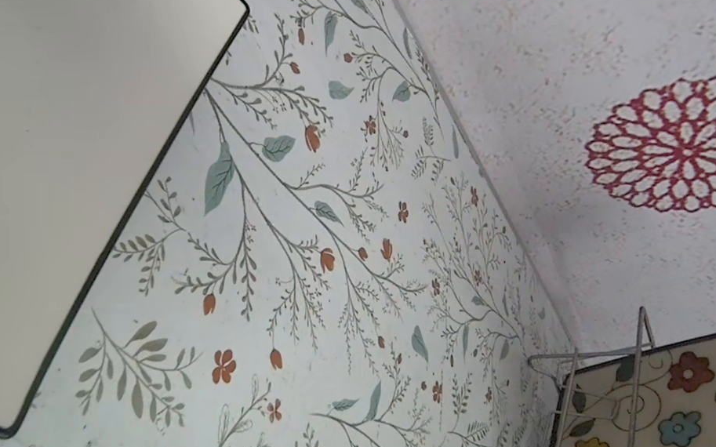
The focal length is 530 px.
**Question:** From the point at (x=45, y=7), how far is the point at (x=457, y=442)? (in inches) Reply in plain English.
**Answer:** Close to 16.7 inches.

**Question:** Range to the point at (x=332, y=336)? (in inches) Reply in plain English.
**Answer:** The camera is 13.2 inches from the point at (x=332, y=336).

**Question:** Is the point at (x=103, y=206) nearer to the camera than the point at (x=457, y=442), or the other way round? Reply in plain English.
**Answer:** The point at (x=103, y=206).

